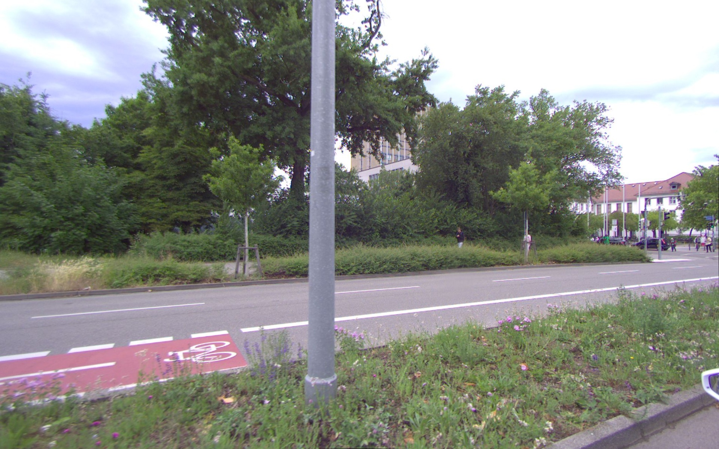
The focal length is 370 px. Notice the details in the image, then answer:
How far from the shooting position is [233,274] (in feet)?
39.9

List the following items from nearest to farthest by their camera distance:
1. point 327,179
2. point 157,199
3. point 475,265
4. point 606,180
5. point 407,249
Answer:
point 327,179 → point 407,249 → point 475,265 → point 157,199 → point 606,180

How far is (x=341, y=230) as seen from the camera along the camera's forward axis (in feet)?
71.6

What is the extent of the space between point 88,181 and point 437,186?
21.9m

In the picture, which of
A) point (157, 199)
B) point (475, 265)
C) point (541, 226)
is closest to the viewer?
point (475, 265)

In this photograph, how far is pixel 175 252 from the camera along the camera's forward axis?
16.7 m

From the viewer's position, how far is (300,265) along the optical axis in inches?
508

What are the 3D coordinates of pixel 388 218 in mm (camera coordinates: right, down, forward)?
(1575, -492, 22477)

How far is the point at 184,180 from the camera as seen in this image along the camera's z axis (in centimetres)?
2579

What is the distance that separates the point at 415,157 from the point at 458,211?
5.20m

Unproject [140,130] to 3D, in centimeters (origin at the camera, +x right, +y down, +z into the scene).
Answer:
(-1537, -646, 2558)

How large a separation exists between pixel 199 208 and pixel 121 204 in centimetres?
543

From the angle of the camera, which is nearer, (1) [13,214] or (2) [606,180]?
(1) [13,214]

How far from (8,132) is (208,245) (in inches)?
712

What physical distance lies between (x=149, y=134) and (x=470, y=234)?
23248 millimetres

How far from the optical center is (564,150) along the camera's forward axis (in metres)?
27.7

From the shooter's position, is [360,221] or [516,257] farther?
[360,221]

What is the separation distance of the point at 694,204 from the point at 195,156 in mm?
58893

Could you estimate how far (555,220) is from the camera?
29831 millimetres

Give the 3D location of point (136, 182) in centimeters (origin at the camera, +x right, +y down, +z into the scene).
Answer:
(-1531, -292, 2500)

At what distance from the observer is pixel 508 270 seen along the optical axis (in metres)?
15.0

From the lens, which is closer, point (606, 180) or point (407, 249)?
point (407, 249)

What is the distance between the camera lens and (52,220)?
16.4 m
